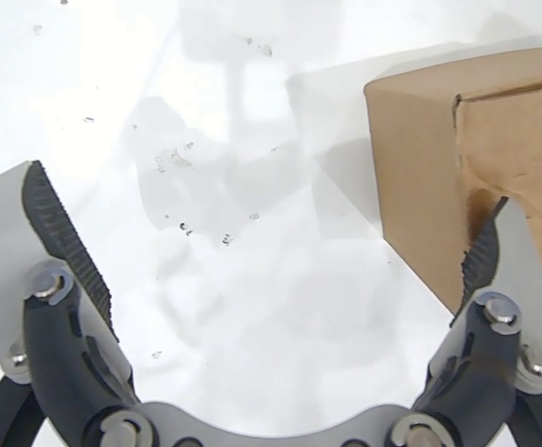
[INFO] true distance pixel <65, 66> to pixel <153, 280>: 4.3in
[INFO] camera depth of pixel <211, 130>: 7.1in
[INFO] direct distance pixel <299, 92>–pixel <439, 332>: 6.4in
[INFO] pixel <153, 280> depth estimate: 8.1in
